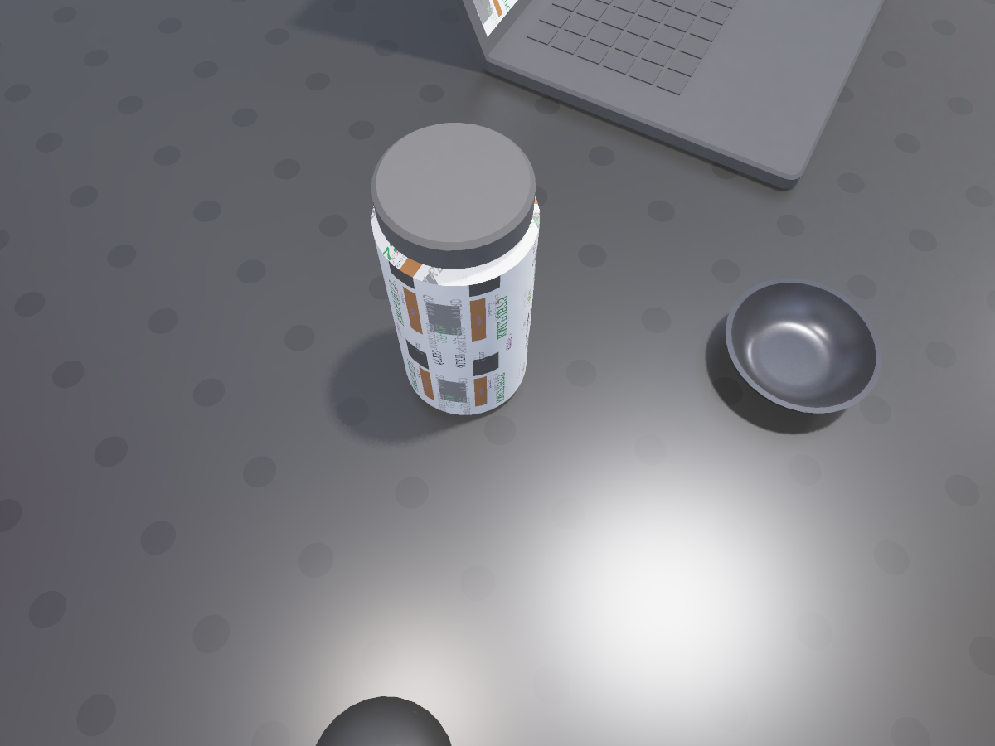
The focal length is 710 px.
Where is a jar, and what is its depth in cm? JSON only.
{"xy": [458, 261], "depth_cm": 24.9}
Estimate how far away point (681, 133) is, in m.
0.444
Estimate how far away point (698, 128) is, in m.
0.446
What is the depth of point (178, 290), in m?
0.404
